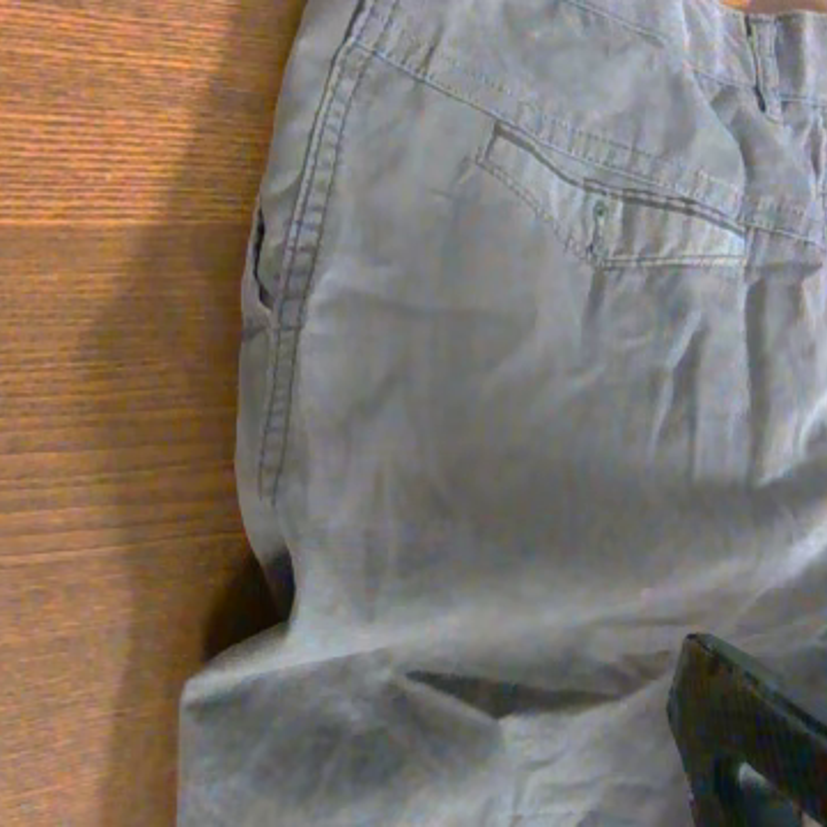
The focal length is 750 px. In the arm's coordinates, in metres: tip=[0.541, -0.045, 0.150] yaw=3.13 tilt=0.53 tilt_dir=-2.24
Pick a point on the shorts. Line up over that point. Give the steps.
Shorts: pixel (644, 371)
Going straight down, the gripper lands at: (149, 496)
Offset right in the image ≈ 0.194 m
Offset up in the image ≈ 0.043 m
Image right, in the arm's axes = (cos(yaw), sin(yaw)) = (cos(3.13), sin(3.13)) = (-1.000, 0.012)
Image up, in the arm's axes = (-sin(yaw), cos(yaw)) = (-0.012, -1.000)
Move = offset right · image right + offset up · image up = 0.194 · (-1.000, 0.012) + 0.043 · (-0.012, -1.000) = (-0.195, -0.041) m
Target = tip + move = (0.541, -0.045) + (-0.195, -0.041) = (0.346, -0.086) m
Distance to move = √((-0.195)² + (-0.041)²) = 0.199 m
Lined up to begin with (within 0.02 m)? 0.199 ≥ 0.02, so no
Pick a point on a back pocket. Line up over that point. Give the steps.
Back pocket: pixel (628, 228)
Going straight down, the gripper lands at: (149, 496)
Offset right in the image ≈ 0.187 m
Offset up in the image ≈ 0.100 m
Image right, in the arm's axes = (cos(yaw), sin(yaw)) = (cos(3.13), sin(3.13)) = (-1.000, 0.012)
Image up, in the arm's axes = (-sin(yaw), cos(yaw)) = (-0.012, -1.000)
Move = offset right · image right + offset up · image up = 0.187 · (-1.000, 0.012) + 0.100 · (-0.012, -1.000) = (-0.188, -0.098) m
Target = tip + move = (0.541, -0.045) + (-0.188, -0.098) = (0.353, -0.143) m
Distance to move = √((-0.188)² + (-0.098)²) = 0.212 m
Lined up to begin with (within 0.02 m)? 0.212 ≥ 0.02, so no
